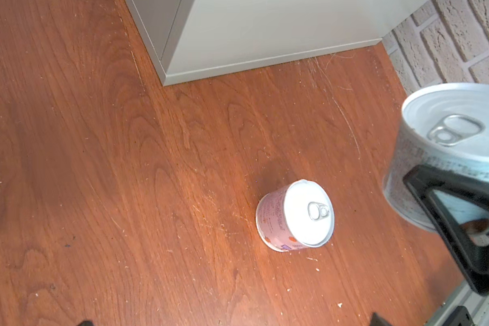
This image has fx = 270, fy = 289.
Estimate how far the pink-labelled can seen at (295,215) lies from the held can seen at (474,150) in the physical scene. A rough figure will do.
18 cm
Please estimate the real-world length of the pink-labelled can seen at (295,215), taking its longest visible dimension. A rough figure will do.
10 cm
